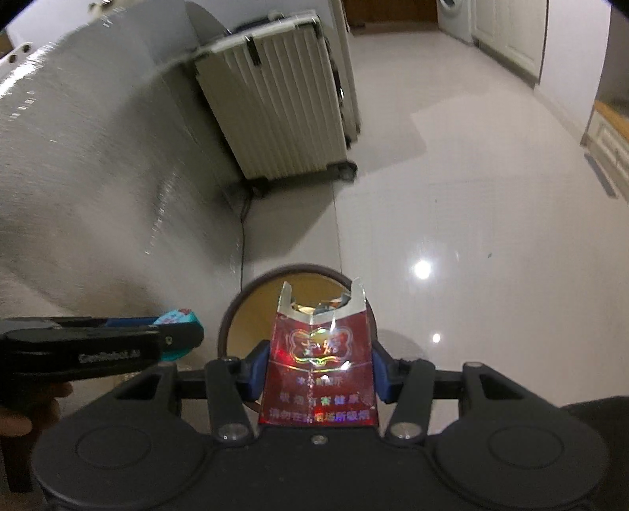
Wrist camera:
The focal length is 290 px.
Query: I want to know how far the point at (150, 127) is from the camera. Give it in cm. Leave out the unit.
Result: 47
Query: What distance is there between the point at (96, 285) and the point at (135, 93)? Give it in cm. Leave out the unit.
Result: 36
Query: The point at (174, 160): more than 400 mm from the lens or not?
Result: Yep
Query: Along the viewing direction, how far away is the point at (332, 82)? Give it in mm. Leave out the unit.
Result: 669
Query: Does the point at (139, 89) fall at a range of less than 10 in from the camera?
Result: Nope
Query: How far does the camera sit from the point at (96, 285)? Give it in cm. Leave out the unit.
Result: 31
